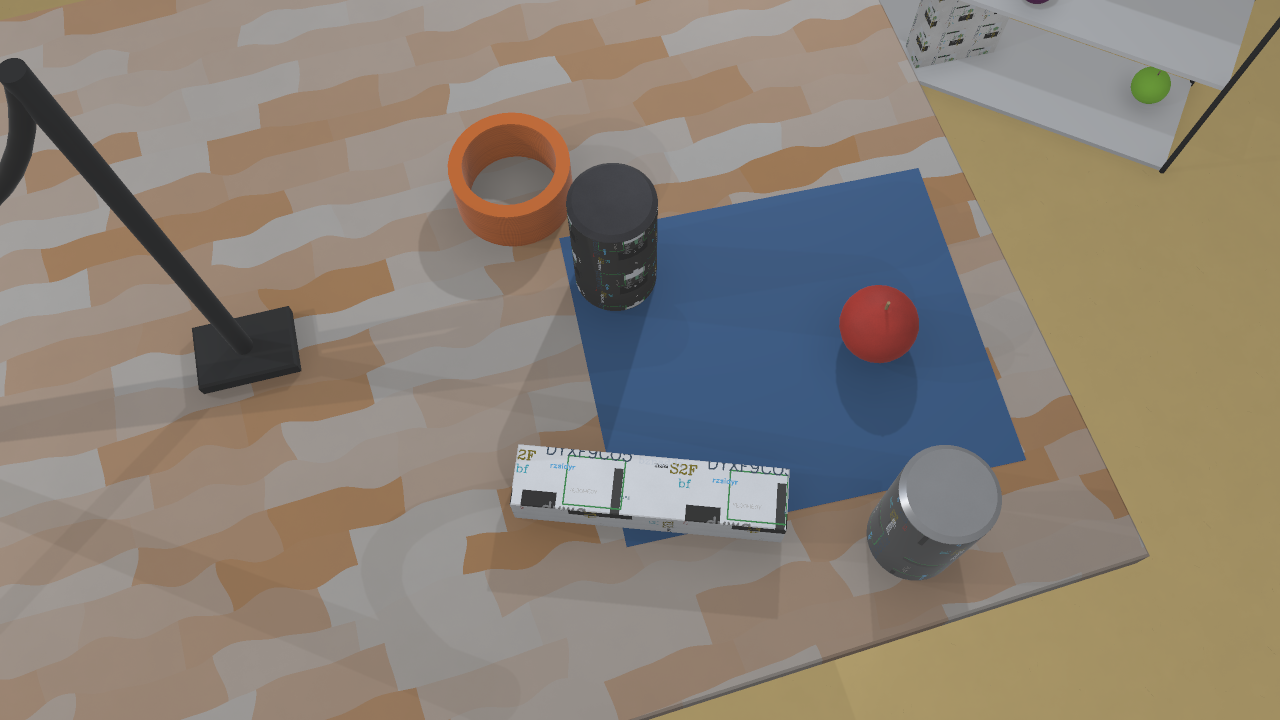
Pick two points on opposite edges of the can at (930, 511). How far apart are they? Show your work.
Physical size ≈ 6.1 cm
Opposite edges: (897, 478), (967, 548)
Size in the image = √((967 − 897)² + (548 − 478)²) = 99 px
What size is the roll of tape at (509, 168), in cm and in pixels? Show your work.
Physical size ≈ 10.9 cm
Opposite edges: (496, 114), (528, 243)
Size in the image = √((528 − 496)² + (243 − 114)²) = 133 px
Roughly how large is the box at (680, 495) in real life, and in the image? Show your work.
Physical size ≈ 19.8 cm
Opposite edges: (513, 480), (787, 505)
Size in the image = √((787 − 513)² + (505 − 480)²) = 275 px
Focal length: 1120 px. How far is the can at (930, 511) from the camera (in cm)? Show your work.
Distance = focal length × physical size / size in the image = 1120 × 6.1 / 99 = 69.0 cm
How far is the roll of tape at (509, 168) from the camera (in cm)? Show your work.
Distance = focal length × physical size / size in the image = 1120 × 10.9 / 133 = 91.8 cm
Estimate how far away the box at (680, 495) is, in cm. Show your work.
Distance = focal length × physical size / size in the image = 1120 × 19.8 / 275 = 80.6 cm
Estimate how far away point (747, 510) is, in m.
0.795
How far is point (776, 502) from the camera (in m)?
0.797
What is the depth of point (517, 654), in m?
0.795
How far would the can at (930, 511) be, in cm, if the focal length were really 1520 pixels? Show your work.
Distance = focal length × physical size / size in the image = 1520 × 6.1 / 99 = 93.7 cm
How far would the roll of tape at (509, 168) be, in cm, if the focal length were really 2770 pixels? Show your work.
Distance = focal length × physical size / size in the image = 2770 × 10.9 / 133 = 227.0 cm
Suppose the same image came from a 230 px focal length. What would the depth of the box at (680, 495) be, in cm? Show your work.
Distance = focal length × physical size / size in the image = 230 × 19.8 / 275 = 16.6 cm
